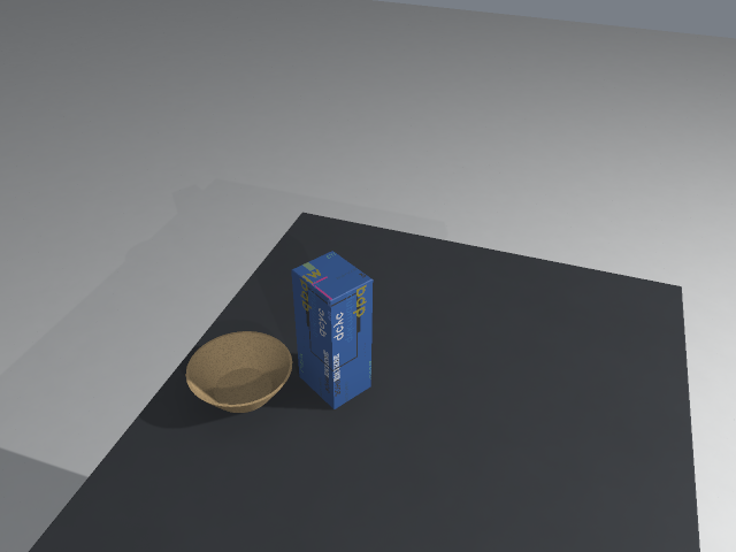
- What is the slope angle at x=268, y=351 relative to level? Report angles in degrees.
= 57
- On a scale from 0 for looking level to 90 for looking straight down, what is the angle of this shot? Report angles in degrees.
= 37
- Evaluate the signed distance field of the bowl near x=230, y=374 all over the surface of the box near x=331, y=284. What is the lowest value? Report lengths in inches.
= 0.3
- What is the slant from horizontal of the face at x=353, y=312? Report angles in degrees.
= 90
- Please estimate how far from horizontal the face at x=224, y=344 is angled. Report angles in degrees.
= 58
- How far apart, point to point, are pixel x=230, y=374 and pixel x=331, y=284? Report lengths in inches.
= 7.6
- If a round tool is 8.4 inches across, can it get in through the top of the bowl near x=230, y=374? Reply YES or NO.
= NO
